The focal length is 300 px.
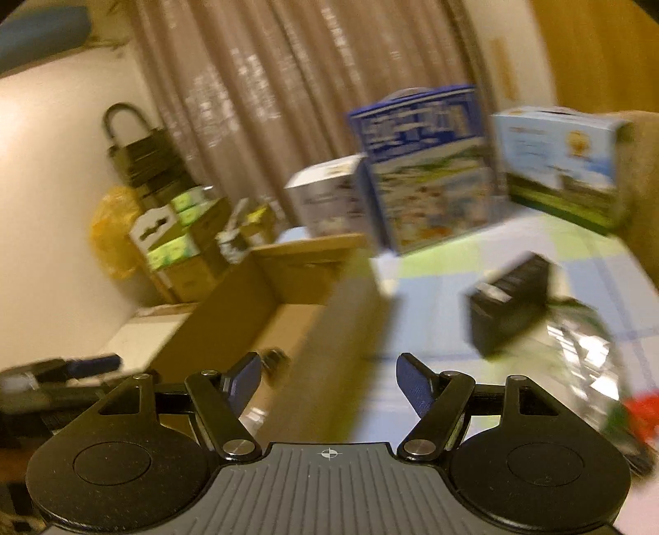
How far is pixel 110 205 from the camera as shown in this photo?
1283 millimetres

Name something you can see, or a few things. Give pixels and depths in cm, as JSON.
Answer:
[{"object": "table", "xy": [436, 263], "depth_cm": 52.3}, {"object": "black case", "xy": [508, 304], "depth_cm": 29.3}]

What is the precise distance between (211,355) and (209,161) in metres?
1.723

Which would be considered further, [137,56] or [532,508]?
[137,56]

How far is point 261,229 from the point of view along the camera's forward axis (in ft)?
3.966

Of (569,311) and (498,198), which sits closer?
(569,311)

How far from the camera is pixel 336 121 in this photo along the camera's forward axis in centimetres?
139.7

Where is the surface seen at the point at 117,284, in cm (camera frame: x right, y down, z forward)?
(-121.4, 0.6, 146.0)

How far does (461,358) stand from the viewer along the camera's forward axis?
352 millimetres

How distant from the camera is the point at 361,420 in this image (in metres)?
0.334

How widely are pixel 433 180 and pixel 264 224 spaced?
0.855 meters

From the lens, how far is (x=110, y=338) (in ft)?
4.599

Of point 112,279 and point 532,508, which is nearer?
point 532,508

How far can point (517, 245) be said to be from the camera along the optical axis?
0.476 meters

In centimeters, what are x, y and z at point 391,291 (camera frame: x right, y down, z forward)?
(10.3, 1.3, 50.9)

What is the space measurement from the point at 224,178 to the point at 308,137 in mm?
640

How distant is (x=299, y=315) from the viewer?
1.775 feet

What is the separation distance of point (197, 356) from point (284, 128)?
1.452 meters
